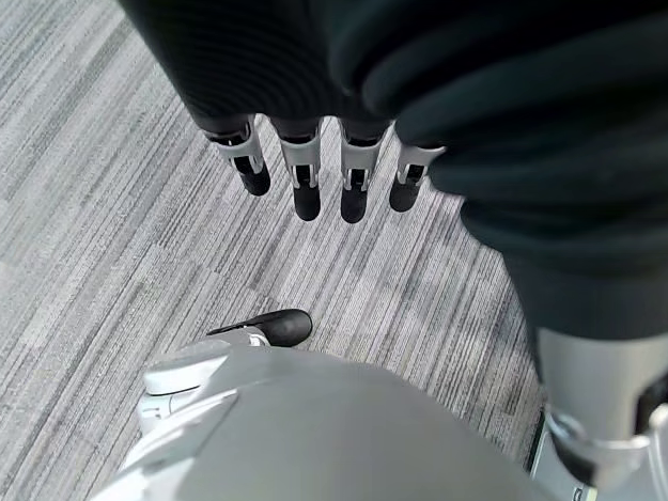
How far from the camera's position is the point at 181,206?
1.762 ft

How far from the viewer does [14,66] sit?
55.1 cm

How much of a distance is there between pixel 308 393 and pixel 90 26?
2.407 feet

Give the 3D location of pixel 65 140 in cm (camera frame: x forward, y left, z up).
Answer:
(53.6, 41.7, 17.0)

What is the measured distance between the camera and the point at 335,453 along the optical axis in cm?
11.4

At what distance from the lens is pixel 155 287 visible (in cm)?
50.4

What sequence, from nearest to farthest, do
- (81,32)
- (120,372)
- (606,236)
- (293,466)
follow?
(606,236) < (293,466) < (120,372) < (81,32)

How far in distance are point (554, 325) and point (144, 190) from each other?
1.924ft

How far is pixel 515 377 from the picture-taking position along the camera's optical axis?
53.2cm

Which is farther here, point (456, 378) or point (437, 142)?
point (456, 378)

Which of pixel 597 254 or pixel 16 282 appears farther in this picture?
pixel 16 282

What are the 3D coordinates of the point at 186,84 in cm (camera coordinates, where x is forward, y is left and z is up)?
(8.3, 3.5, 3.9)

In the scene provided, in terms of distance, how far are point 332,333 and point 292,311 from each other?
0.240 feet

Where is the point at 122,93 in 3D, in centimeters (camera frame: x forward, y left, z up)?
(56.6, 34.4, 25.5)

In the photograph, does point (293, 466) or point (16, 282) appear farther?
point (16, 282)

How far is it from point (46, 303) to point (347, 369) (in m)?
0.503

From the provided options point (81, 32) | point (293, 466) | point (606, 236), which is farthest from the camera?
point (81, 32)

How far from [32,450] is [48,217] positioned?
0.325m

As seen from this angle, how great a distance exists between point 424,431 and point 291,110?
0.133m

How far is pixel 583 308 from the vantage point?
70 mm

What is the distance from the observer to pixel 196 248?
0.525 m

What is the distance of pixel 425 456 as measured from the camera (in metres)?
0.120

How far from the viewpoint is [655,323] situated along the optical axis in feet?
0.217
